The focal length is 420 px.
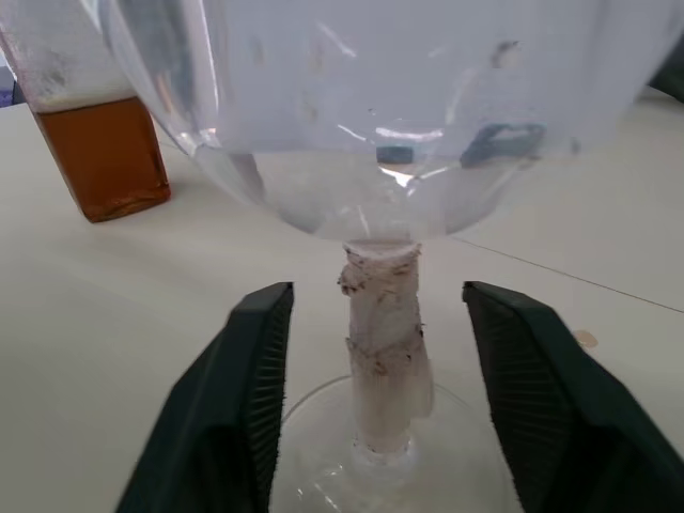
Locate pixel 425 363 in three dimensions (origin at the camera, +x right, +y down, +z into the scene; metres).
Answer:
(0.020, 0.025, 0.100)

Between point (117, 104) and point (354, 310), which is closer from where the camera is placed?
point (354, 310)

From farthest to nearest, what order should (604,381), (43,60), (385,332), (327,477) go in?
(43,60) → (327,477) → (385,332) → (604,381)

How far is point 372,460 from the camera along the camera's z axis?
0.127 m

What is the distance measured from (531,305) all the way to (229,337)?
0.183 ft

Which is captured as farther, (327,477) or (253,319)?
(327,477)

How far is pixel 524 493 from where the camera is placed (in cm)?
7.0

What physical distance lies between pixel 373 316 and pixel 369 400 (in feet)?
0.078

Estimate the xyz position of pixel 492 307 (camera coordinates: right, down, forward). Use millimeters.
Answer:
(32, 10, 87)

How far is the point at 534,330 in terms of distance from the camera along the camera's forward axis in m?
0.071

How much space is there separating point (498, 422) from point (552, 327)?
2.5 centimetres

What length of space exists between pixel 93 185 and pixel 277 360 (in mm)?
230

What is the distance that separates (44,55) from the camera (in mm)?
225

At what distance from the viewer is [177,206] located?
290 mm

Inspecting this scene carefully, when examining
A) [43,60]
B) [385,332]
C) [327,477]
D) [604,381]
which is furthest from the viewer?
[43,60]

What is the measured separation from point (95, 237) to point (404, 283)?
0.245 metres

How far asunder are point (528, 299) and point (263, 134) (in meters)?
0.058

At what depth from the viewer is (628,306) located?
0.188 m

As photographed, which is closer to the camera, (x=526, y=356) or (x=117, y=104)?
(x=526, y=356)

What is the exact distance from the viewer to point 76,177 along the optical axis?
0.817 feet

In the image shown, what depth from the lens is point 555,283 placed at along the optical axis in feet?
0.654

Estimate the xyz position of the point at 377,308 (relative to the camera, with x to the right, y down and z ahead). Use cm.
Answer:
(0.8, 1.1, 9.0)

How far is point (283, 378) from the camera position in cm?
9.1
